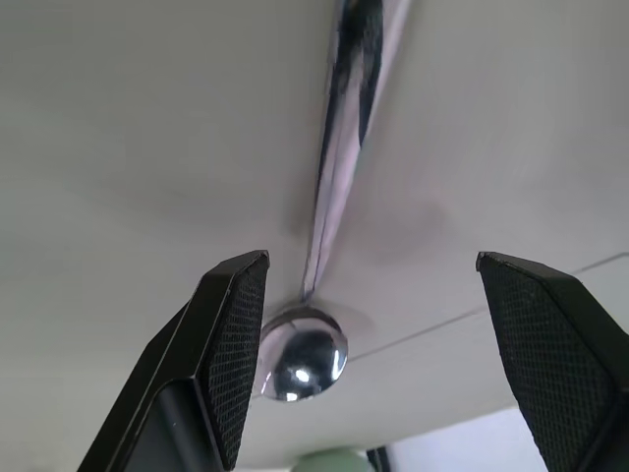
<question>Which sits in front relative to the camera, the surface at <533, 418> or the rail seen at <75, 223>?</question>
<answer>rail not found</answer>
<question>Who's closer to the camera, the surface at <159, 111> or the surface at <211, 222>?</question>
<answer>surface at <159, 111></answer>
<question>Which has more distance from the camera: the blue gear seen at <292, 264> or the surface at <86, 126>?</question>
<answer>not in the image</answer>
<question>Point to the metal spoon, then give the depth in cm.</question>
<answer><339, 197>, 10 cm</answer>
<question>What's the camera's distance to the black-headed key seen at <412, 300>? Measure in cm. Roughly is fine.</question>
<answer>no black-headed key in view</answer>
